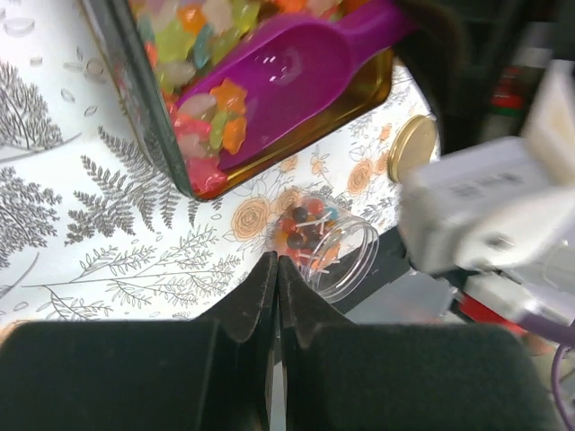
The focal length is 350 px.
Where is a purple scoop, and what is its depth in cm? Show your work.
Location: (300, 60)
Endpoints: (260, 27), (326, 107)
Size in the image = √((326 − 260)² + (107 − 27)²) = 104 px
True size ≈ 5.9 cm
Distance = focal length × true size / size in the image = 350 × 5.9 / 104 = 19.9 cm
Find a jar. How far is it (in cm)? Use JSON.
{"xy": [332, 244], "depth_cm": 31.6}
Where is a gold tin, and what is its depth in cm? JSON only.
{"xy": [414, 144], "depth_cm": 40.7}
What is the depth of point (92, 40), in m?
0.17
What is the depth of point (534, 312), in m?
0.12
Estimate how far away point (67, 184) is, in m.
0.19
